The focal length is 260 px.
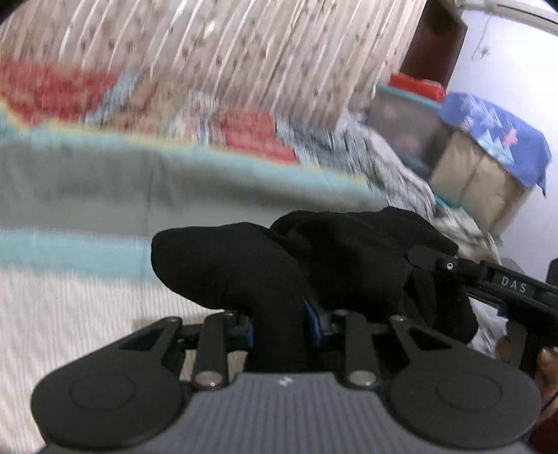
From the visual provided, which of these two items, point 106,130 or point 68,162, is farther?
point 106,130

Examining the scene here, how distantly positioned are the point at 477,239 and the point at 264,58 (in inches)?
45.65

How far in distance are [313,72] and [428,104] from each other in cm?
60.9

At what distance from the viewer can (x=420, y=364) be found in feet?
0.197

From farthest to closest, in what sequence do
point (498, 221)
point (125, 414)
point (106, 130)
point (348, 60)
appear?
point (348, 60) → point (498, 221) → point (106, 130) → point (125, 414)

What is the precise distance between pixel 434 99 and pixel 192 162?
114.5 cm

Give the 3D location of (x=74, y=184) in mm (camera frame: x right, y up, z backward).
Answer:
(-425, 111, -385)

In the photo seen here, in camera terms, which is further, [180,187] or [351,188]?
[351,188]

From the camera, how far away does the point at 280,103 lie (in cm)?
122.2

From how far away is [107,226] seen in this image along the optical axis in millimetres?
383

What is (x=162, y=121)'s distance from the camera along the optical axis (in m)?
0.662

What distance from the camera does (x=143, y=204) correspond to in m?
0.459

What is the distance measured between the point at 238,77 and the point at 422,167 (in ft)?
3.070

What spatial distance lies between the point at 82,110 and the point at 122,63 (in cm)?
42.6

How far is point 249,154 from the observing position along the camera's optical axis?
0.637 metres

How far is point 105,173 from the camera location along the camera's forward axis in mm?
419

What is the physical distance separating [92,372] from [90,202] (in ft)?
1.606

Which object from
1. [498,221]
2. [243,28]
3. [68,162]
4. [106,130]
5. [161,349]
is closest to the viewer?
[161,349]

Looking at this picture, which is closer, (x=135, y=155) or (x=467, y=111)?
(x=135, y=155)

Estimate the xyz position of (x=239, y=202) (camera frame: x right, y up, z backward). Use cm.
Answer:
(-10.1, 8.2, -55.8)

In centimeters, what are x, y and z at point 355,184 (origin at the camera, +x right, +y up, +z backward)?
(21.2, 16.5, -75.7)

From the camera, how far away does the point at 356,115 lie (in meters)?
1.339

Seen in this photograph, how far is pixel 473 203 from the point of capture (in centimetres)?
74.3
